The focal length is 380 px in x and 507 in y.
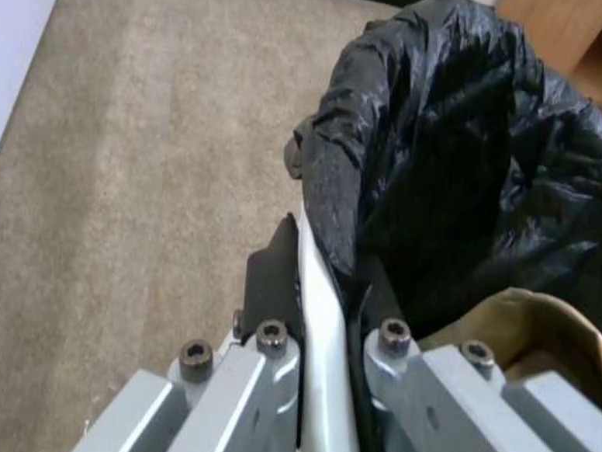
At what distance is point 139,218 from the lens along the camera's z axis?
1.777ft

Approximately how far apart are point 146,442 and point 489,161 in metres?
0.18

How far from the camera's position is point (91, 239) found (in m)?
0.50

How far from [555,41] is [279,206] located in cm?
76.4

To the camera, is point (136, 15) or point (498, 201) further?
point (136, 15)

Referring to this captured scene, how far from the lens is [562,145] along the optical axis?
7.59 inches

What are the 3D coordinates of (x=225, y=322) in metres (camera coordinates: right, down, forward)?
(-0.103, 0.098, 0.500)

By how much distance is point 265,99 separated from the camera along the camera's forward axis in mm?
749

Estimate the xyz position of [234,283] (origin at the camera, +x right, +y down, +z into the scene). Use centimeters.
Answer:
(-9.6, 6.2, 53.2)

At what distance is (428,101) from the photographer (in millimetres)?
162

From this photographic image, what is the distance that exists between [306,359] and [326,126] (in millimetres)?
61

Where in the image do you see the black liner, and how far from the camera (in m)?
(461, 168), 0.191 m

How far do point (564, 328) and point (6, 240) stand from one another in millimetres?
589

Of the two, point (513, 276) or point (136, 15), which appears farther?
point (136, 15)

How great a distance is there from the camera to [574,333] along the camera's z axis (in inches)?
6.79

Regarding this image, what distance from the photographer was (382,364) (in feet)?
0.30

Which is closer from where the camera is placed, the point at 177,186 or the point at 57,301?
the point at 57,301

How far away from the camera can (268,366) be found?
84 millimetres
